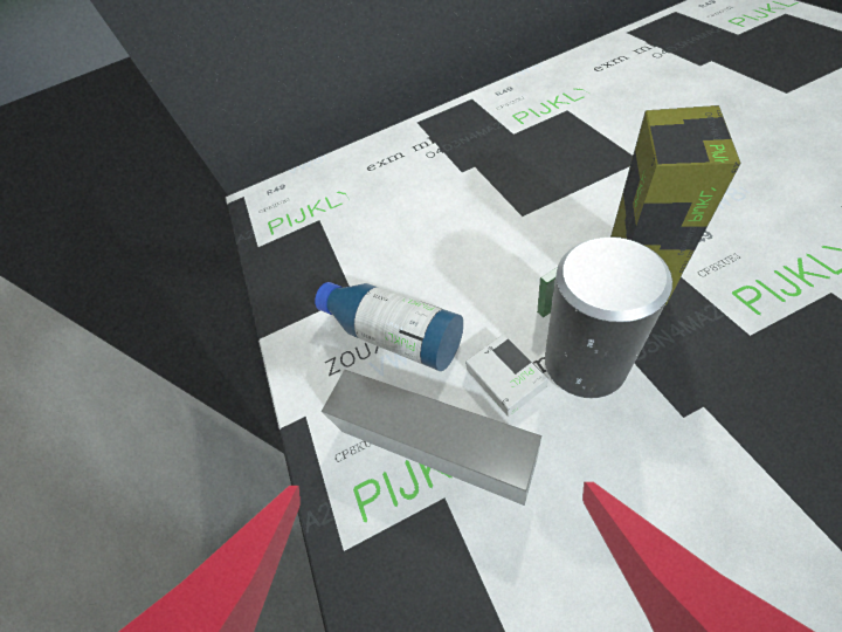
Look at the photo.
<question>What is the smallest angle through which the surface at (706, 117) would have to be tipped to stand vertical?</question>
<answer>90 degrees.</answer>
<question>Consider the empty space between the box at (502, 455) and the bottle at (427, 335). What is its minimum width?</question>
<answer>3.4 cm.</answer>
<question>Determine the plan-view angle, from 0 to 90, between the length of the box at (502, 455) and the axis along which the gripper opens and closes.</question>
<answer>24 degrees.</answer>
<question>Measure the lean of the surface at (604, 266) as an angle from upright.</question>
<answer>90 degrees.</answer>
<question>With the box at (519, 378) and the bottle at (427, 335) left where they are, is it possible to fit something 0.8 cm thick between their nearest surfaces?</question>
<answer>Yes.</answer>
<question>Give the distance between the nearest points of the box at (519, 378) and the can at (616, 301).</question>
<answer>0.6 cm.</answer>
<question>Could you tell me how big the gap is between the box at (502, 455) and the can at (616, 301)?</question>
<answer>5.7 cm.</answer>
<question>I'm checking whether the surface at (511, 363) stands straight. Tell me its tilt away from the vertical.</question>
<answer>90 degrees.</answer>
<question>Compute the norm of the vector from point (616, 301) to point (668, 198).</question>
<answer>8.9 cm.</answer>
